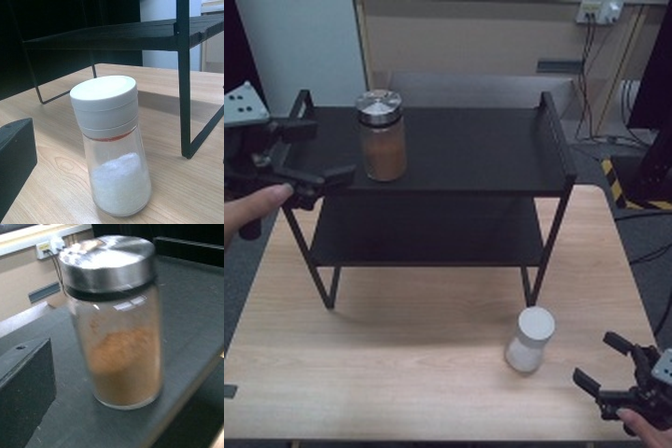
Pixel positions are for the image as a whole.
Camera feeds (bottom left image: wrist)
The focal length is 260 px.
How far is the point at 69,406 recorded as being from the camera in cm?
20.0

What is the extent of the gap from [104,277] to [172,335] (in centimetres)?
11.5

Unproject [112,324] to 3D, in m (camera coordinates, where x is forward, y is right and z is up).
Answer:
(0.166, 0.001, 0.007)

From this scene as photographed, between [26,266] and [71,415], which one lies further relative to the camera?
[26,266]

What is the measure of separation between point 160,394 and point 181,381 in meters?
0.020

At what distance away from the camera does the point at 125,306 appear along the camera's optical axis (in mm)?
161

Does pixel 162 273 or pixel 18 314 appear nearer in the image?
pixel 162 273

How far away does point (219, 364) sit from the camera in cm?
45.3

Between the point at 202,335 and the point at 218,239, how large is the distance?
1078 millimetres

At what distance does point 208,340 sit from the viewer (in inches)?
9.15

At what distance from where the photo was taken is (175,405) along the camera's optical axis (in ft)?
0.607

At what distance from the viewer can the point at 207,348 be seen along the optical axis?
8.82 inches

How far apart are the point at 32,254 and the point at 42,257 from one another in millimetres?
61

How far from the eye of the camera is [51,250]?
1.541 metres

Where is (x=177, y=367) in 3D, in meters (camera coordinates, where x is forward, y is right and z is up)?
(0.211, 0.054, -0.026)

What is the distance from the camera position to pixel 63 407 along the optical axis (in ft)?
0.658

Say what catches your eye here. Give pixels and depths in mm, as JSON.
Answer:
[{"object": "jar", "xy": [114, 319], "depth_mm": 164}]

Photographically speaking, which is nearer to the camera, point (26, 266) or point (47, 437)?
point (47, 437)
